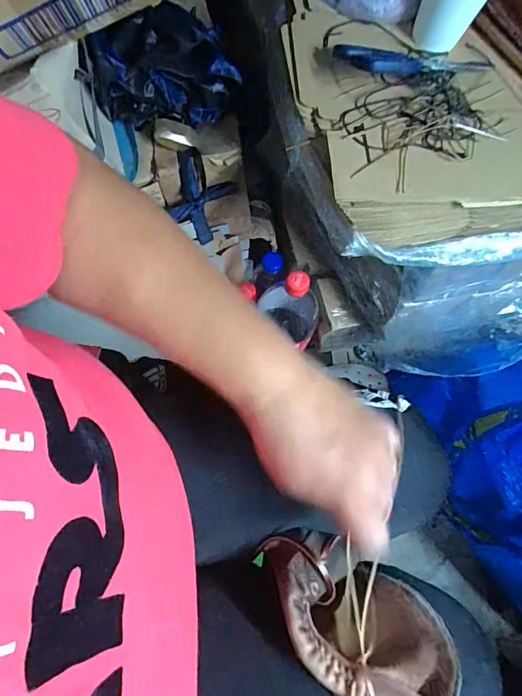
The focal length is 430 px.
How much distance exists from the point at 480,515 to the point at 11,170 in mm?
658

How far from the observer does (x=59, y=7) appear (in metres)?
0.352

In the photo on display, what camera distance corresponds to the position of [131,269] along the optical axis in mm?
246

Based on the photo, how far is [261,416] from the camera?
265mm

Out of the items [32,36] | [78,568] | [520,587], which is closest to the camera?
[78,568]

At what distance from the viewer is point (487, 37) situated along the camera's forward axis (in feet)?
1.603

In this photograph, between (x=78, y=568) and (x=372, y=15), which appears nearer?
(x=78, y=568)

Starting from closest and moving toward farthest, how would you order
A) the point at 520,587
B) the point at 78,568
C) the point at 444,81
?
the point at 78,568
the point at 444,81
the point at 520,587

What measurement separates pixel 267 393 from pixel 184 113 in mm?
427

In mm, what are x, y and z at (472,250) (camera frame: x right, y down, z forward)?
(212, -98, 445)

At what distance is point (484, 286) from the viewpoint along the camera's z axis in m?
0.500

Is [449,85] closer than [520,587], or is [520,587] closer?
[449,85]

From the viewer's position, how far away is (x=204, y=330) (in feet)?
0.862

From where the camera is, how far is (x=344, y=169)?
41.0 centimetres

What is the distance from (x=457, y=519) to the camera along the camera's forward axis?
2.094 feet

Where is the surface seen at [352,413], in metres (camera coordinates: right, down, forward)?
(0.056, 0.041, 0.272)

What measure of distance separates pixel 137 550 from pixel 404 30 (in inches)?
22.70

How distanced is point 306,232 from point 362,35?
0.242 metres

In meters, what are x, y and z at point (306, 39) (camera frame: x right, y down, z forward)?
(0.048, -0.332, 0.461)

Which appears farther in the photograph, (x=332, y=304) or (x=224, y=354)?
(x=332, y=304)

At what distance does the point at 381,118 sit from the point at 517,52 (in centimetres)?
18.8

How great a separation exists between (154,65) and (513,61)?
1.277 ft

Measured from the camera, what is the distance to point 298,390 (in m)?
0.266
